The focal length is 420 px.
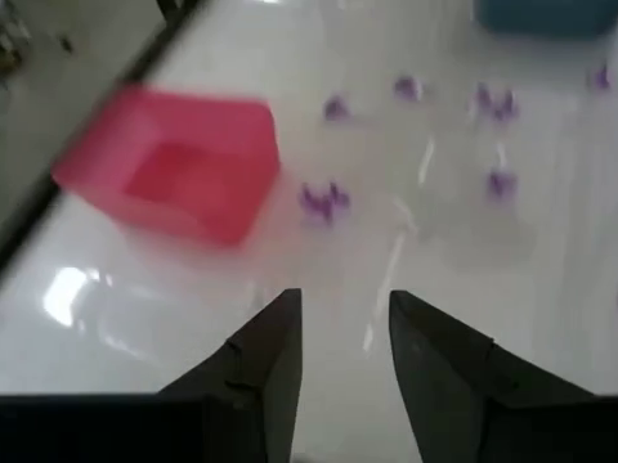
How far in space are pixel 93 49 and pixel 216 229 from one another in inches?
100.49

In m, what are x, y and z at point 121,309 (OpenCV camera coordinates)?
(-0.167, 0.069, 0.368)

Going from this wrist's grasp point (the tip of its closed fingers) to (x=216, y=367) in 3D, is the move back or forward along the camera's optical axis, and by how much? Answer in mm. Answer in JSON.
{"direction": "back", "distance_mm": 44}

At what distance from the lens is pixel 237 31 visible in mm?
559

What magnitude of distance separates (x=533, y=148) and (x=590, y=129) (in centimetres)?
5.1

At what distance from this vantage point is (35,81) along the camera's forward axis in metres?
2.329

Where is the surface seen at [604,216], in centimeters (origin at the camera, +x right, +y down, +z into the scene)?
(22.6, -1.1, 31.6)

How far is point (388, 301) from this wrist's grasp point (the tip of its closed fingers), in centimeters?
21.8

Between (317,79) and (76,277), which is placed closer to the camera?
(76,277)

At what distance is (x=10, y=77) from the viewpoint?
95.13 inches

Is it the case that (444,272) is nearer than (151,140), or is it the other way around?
(444,272)

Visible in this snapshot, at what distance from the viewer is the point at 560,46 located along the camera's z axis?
0.418 m

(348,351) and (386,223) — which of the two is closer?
(348,351)

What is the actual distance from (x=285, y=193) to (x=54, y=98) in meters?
2.341

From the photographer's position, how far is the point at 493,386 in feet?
0.198

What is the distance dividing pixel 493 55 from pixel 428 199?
0.193 metres

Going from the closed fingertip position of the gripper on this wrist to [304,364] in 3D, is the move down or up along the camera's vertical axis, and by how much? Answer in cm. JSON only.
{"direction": "down", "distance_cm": 7.9}

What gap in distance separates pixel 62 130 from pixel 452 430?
7.821 ft

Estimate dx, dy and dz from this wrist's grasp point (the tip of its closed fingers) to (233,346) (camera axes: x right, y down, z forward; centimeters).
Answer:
(-2.3, 0.0, -3.7)

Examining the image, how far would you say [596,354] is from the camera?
27.0cm

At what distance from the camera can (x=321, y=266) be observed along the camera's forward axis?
0.347 m

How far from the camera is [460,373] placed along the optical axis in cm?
6.6

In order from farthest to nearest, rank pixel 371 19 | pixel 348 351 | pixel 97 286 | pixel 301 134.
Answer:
pixel 371 19
pixel 301 134
pixel 97 286
pixel 348 351

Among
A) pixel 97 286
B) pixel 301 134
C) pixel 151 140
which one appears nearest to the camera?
pixel 97 286

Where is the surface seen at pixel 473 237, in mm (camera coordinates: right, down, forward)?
(130, 5, 331)

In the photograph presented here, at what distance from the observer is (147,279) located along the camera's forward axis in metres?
0.379

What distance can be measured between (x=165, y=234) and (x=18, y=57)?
2.880m
